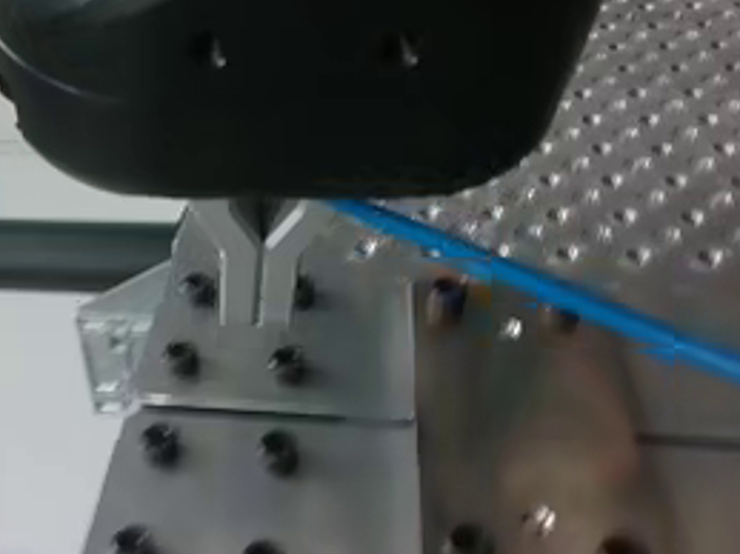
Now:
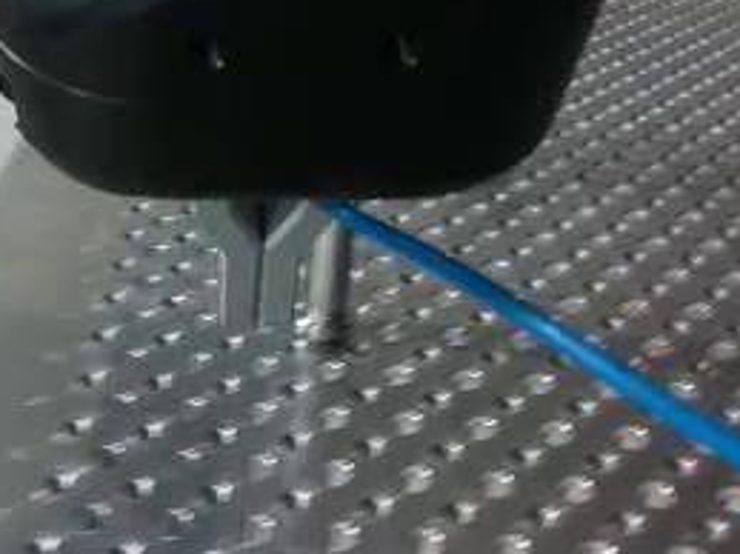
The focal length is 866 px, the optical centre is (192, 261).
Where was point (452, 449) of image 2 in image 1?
[626, 68]
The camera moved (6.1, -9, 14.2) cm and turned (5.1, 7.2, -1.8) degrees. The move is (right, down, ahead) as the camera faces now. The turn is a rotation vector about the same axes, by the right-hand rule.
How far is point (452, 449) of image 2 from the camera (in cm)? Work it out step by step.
Match in image 1: (626, 68)
Lens distortion: small
Without the rotation = (626, 68) rotated by (-5.1, -7.2, 1.8) degrees = (496, 167)
Disparity in y = 167 - 449 = -282 px
Pixels from centre = 167 - 261 = -94 px
Depth = (focal length * move down - pixels from centre * move ahead) / disparity = (866 * (-9) - (-94) * 14.2) / (-282) = (-7794 - (-1334.8)) / (-282) = -6459.2 / (-282) = 22.9 cm
